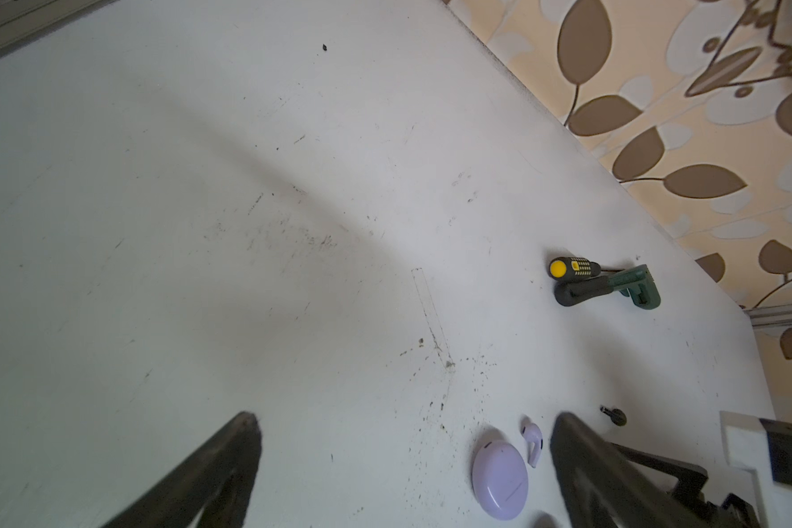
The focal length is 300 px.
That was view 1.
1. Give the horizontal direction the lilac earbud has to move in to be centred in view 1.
Left
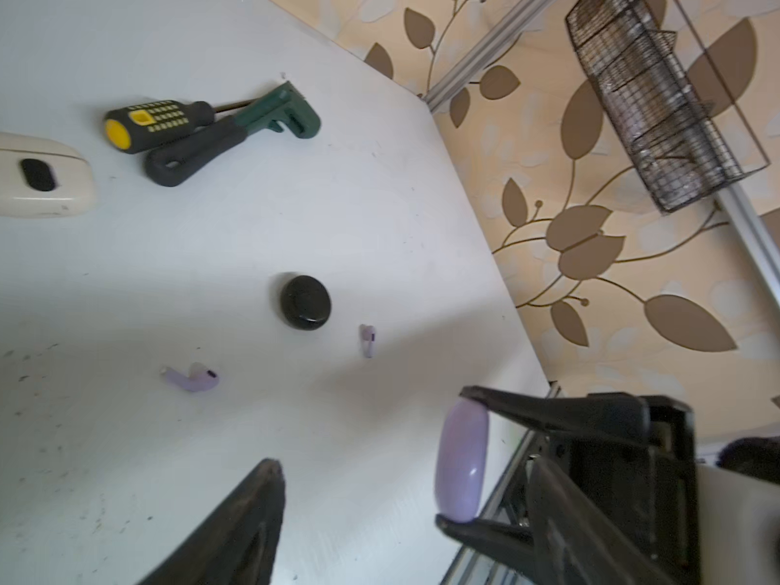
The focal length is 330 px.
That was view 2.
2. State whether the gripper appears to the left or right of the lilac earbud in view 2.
Right
